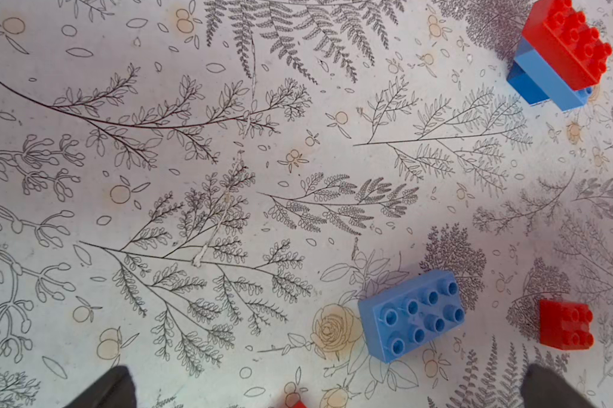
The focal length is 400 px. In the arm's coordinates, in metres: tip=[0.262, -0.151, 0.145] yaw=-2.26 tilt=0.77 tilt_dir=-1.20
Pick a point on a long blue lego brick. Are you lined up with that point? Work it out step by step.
Long blue lego brick: pixel (567, 99)
Spot straight below the gripper: (228, 300)
Offset right in the picture ≈ 0.250 m
Offset up in the picture ≈ 0.128 m
Picture right, in the arm's axes = (cos(yaw), sin(yaw)) = (cos(-2.26), sin(-2.26)) = (-0.636, -0.772)
Picture up, in the arm's axes = (-sin(yaw), cos(yaw)) = (0.772, -0.636)
Move = offset right * picture right + offset up * picture up = 0.250 * (-0.636, -0.772) + 0.128 * (0.772, -0.636) = (-0.060, -0.274) m
Target = tip + move = (0.262, -0.151) + (-0.060, -0.274) = (0.202, -0.425) m
Distance to move = sqrt((-0.060)^2 + (-0.274)^2) = 0.280 m
Lined up (within 0.02 m)? 0.280 >= 0.02, so no
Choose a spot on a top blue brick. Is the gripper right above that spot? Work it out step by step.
Top blue brick: pixel (416, 310)
Spot straight below the gripper: (228, 300)
Offset right in the picture ≈ 0.106 m
Offset up in the picture ≈ -0.010 m
Picture right, in the arm's axes = (cos(yaw), sin(yaw)) = (cos(-2.26), sin(-2.26)) = (-0.636, -0.772)
Picture up, in the arm's axes = (-sin(yaw), cos(yaw)) = (0.772, -0.636)
Move = offset right * picture right + offset up * picture up = 0.106 * (-0.636, -0.772) + (-0.010) * (0.772, -0.636) = (-0.075, -0.075) m
Target = tip + move = (0.262, -0.151) + (-0.075, -0.075) = (0.187, -0.226) m
Distance to move = sqrt((-0.075)^2 + (-0.075)^2) = 0.106 m
Lined up (within 0.02 m)? 0.106 >= 0.02, so no
